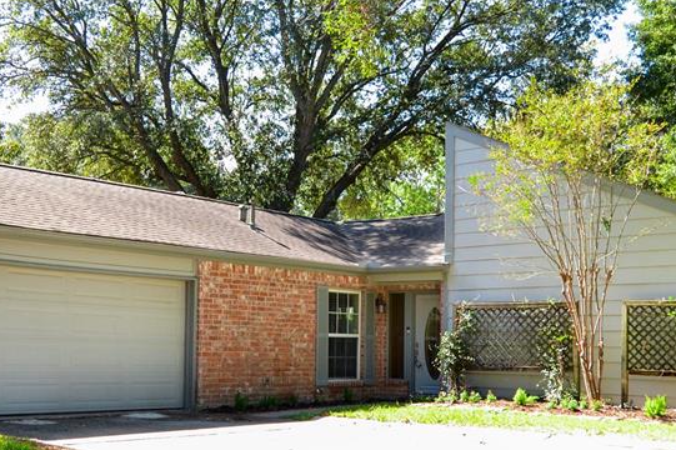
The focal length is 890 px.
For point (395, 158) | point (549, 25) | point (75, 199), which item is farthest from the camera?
point (395, 158)

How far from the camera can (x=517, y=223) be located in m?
16.0

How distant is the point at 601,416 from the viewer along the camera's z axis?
43.7 ft

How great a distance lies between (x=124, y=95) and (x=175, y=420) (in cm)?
1704

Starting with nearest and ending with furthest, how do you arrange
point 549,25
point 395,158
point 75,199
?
point 75,199 → point 549,25 → point 395,158

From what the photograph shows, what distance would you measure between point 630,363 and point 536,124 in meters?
4.20

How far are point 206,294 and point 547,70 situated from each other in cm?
1477

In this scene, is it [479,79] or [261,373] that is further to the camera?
[479,79]

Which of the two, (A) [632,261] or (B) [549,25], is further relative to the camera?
(B) [549,25]

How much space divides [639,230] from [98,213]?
8846mm

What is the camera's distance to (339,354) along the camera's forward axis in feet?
56.6

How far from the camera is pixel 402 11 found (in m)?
26.4

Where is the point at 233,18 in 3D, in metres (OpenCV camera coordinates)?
(-3.25, -6.36, 27.54)

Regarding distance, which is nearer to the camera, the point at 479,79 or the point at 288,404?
the point at 288,404

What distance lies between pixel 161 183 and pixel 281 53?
5.95 metres

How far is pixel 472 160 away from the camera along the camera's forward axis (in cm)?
1695

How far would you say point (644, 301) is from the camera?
1489cm

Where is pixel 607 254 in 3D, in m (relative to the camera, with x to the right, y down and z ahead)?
(4.45, 0.50, 15.16)

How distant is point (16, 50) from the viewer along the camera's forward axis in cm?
2647

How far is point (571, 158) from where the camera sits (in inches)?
562

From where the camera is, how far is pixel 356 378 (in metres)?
17.5

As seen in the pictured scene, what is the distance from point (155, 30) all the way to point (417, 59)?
27.2 feet

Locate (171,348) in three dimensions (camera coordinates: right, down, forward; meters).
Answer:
(-2.69, 1.99, 14.18)
